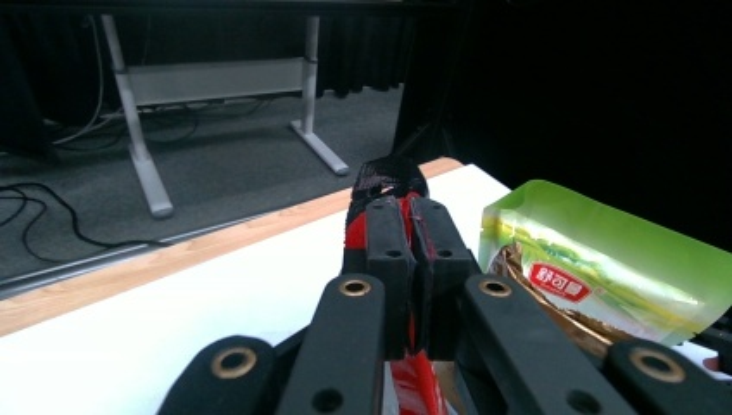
- pixel 28,19 depth value: 1.4 meters
- depth to pixel 50,75: 1.5 meters
- sensor-to-pixel 259,61 distance: 1.6 meters
- lens-to-pixel 237,47 distance: 1.8 meters
- est. distance pixel 50,75 to pixel 237,47: 0.7 meters
